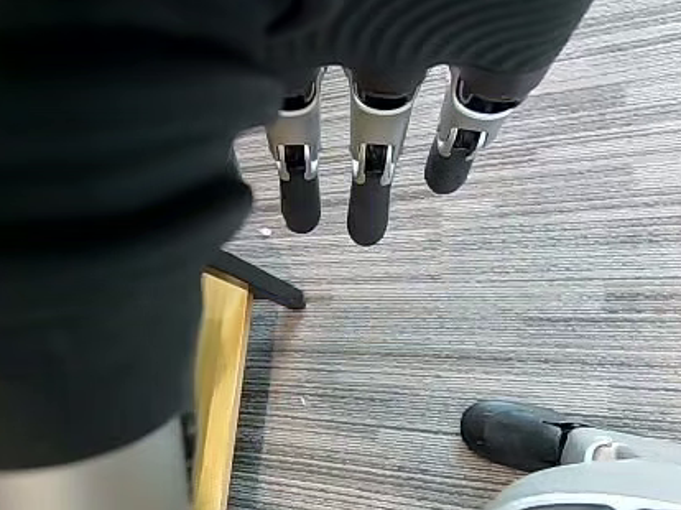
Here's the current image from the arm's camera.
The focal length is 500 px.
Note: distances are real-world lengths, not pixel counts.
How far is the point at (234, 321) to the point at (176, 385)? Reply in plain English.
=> Roughly 52.7 cm in a straight line.
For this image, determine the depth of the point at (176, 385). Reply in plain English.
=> Around 6.0 cm.
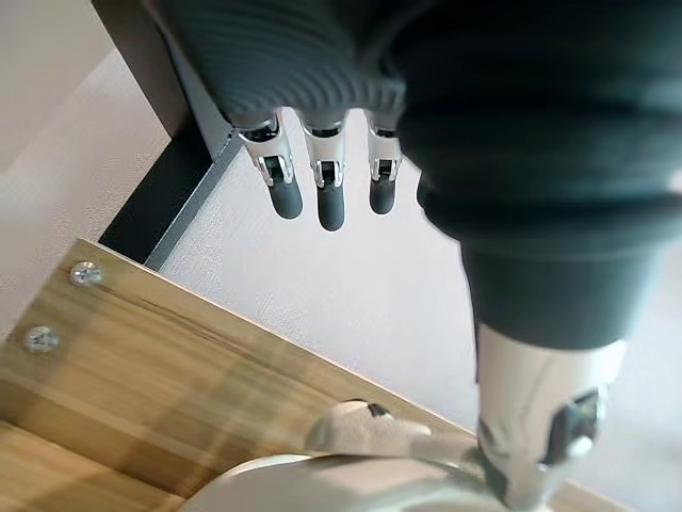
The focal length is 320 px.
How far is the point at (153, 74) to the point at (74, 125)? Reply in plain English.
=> Roughly 8.6 cm in a straight line.
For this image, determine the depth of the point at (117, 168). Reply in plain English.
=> Around 14.5 cm.
